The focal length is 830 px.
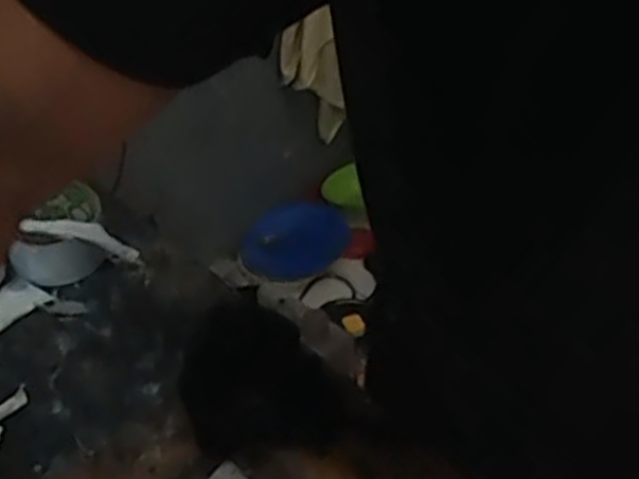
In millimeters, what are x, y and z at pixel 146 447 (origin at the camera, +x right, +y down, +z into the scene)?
(-121, 146, 577)

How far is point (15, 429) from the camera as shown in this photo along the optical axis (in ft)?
1.907

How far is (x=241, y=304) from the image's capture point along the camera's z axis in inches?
26.83

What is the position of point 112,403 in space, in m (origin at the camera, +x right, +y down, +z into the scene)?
(-0.151, 0.120, 0.603)

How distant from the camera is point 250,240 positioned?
1.709 metres

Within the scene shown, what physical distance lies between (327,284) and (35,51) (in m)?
1.454

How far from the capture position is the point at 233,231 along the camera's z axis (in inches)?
66.97

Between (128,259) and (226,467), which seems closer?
(226,467)

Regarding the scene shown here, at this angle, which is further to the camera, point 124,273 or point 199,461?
point 124,273

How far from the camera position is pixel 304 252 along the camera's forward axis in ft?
5.644

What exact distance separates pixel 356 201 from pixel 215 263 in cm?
35.1

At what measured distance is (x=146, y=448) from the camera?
577mm

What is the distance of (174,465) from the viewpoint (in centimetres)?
57.1

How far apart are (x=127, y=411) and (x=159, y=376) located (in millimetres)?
36

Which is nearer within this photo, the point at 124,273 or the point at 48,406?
the point at 48,406

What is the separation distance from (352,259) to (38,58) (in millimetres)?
1486

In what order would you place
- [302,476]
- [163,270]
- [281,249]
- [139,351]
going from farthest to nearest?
[281,249] → [163,270] → [139,351] → [302,476]

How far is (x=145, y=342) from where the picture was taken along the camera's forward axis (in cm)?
64.0

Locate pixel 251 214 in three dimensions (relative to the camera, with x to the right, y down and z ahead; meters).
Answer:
(-0.142, -0.052, 1.725)

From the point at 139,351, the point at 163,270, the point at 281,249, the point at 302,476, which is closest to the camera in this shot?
the point at 302,476

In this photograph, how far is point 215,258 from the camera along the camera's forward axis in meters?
1.682

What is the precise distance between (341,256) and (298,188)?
0.592 feet
